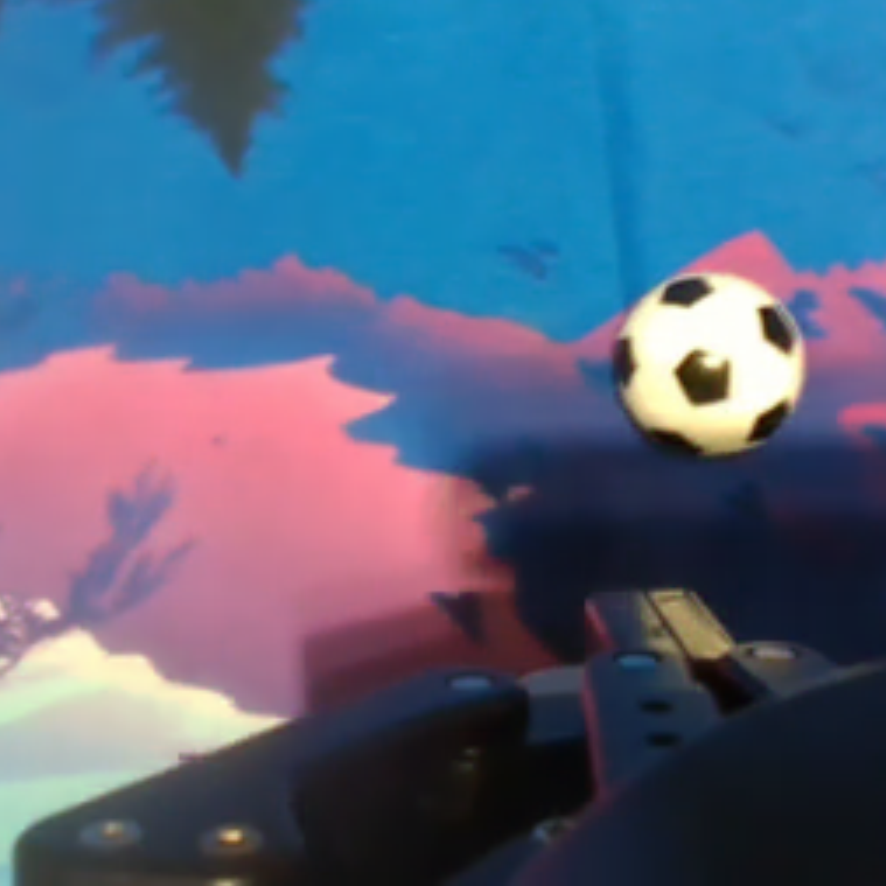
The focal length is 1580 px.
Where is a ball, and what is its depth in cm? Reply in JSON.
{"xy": [705, 362], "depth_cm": 29.2}
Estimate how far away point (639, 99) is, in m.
0.321
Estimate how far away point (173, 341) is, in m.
0.328
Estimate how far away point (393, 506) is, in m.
0.328
